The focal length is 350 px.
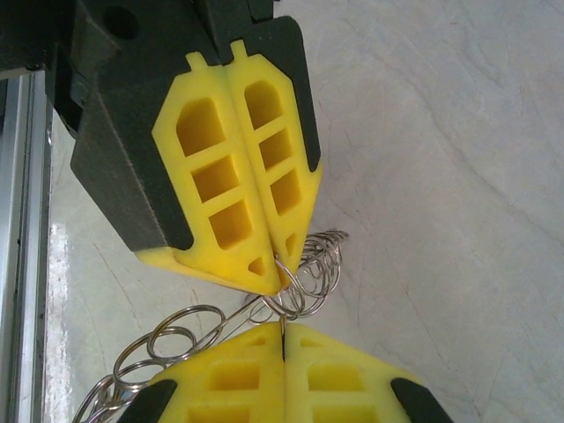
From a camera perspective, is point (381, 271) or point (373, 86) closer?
point (381, 271)

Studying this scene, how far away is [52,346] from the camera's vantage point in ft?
0.687

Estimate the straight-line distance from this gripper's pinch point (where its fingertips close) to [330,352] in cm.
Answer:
2.2

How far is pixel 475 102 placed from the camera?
0.381 metres

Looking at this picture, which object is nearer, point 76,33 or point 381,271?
point 76,33

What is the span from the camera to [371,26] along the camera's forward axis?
1.301 ft

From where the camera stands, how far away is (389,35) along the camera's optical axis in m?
0.397

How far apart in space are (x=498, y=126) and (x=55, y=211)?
1.404 ft

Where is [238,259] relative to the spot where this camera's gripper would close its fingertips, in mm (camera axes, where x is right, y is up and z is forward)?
(-11, 24, -8)

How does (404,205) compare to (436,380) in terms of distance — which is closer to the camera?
(436,380)

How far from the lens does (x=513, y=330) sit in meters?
0.279

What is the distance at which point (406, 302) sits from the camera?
0.884 feet

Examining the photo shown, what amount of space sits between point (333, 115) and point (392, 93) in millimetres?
79

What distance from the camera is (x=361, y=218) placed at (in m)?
0.291

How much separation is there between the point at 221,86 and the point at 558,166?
0.431 m

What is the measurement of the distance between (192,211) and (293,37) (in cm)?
5.1

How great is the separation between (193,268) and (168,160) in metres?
0.024

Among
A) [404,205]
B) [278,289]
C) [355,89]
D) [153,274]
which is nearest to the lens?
[278,289]

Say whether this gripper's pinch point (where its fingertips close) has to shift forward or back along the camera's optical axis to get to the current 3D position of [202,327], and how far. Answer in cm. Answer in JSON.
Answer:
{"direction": "forward", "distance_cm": 13.9}

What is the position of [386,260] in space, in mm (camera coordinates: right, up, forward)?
(88, -39, 281)

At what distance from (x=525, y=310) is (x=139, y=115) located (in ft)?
1.115

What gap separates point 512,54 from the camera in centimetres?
43.4

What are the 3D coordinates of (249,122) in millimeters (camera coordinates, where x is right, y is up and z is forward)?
(-7, 21, 81)

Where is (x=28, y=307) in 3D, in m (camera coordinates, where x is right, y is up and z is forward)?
(-0.157, -0.060, 0.216)

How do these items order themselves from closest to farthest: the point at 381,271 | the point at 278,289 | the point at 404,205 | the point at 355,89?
1. the point at 278,289
2. the point at 381,271
3. the point at 404,205
4. the point at 355,89

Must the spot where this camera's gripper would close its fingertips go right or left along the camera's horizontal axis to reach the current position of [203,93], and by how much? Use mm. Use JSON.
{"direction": "left", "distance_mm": 17}

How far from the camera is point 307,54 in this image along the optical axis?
1.172ft
